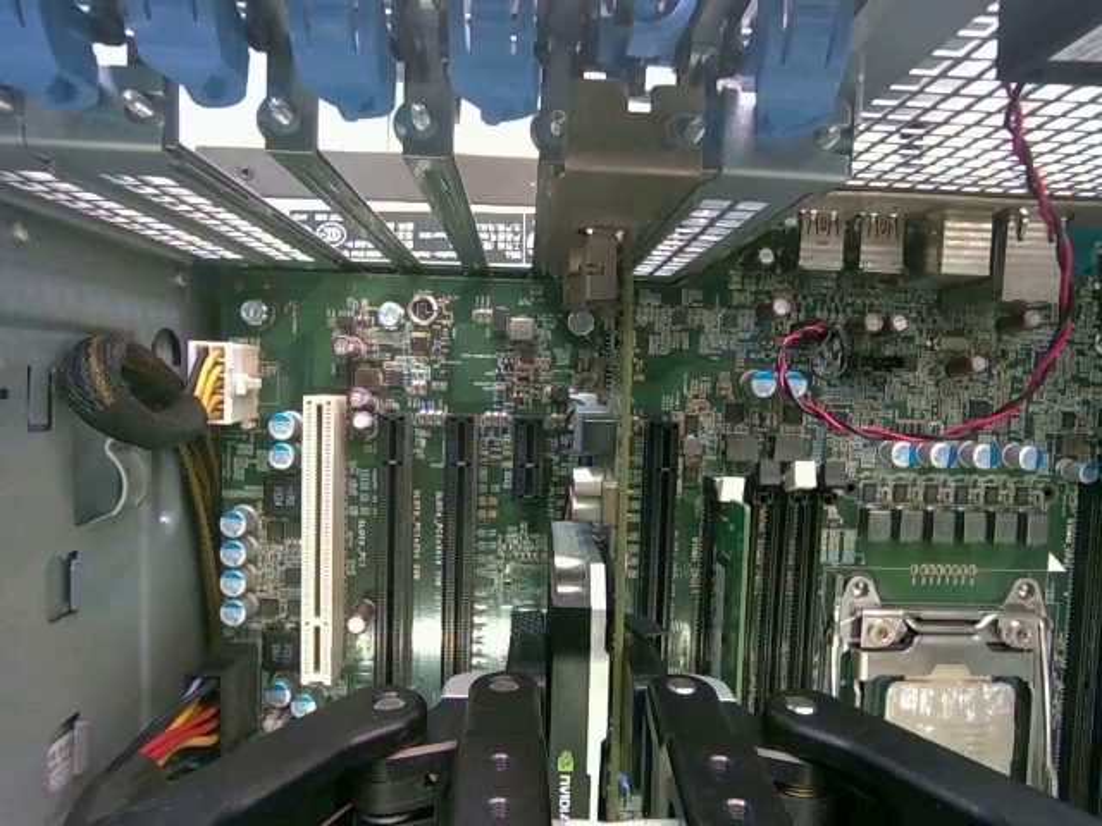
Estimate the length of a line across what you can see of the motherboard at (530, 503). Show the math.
Actual size ≈ 27.4 cm
Endpoints: (224, 498), (1080, 512)
Size in the image = √((1080 − 224)² + (512 − 498)²) = 856 px
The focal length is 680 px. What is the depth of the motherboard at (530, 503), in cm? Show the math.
Depth = focal length × actual size / size in the image = 680 × 27.4 / 856 = 21.8 cm
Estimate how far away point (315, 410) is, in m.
0.20
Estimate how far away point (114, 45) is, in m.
0.10
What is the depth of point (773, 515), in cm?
21.2
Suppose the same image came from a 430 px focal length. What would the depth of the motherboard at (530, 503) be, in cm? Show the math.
Depth = focal length × actual size / size in the image = 430 × 27.4 / 856 = 13.8 cm
